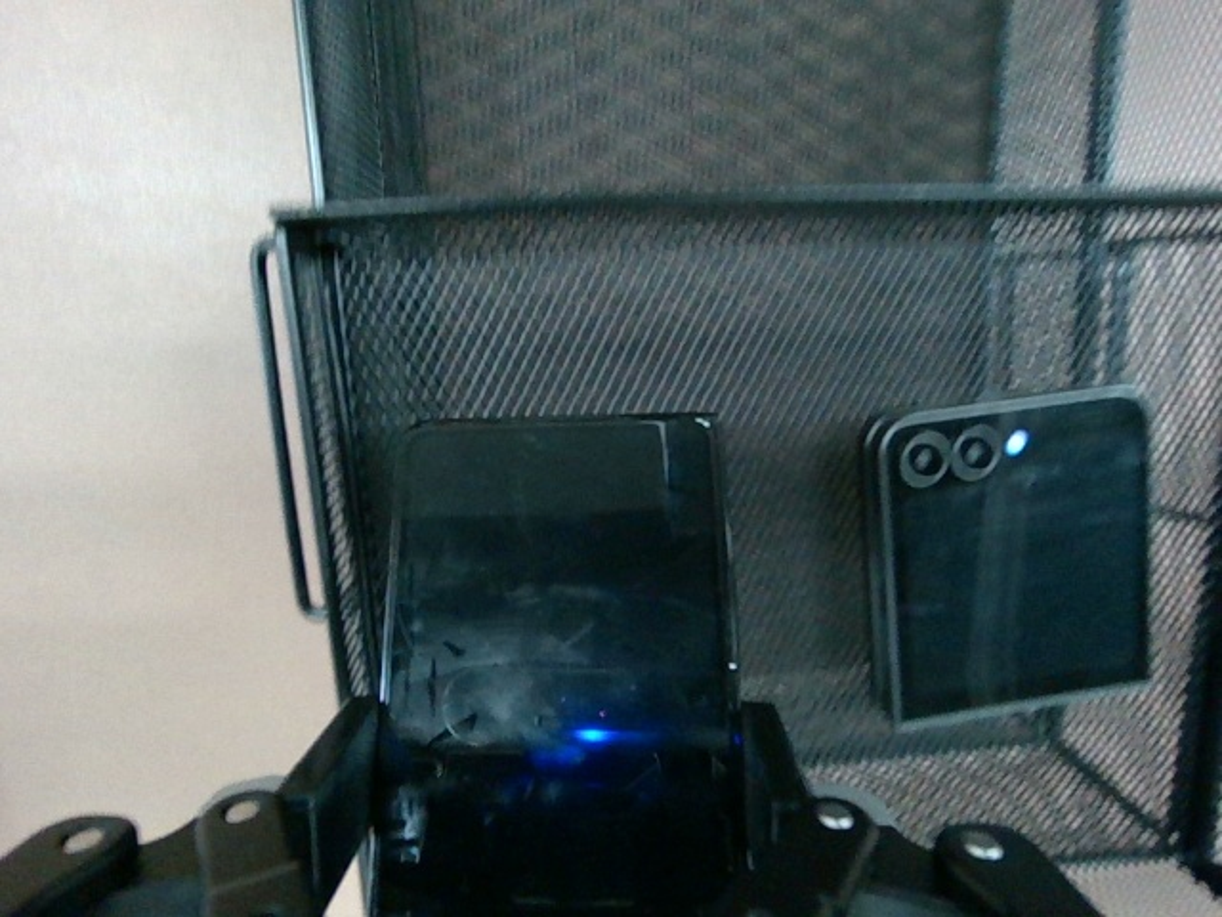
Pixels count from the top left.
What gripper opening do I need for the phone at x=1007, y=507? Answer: I'd put it at 7.4 cm.
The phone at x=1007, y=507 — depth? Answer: Close to 18.5 cm.
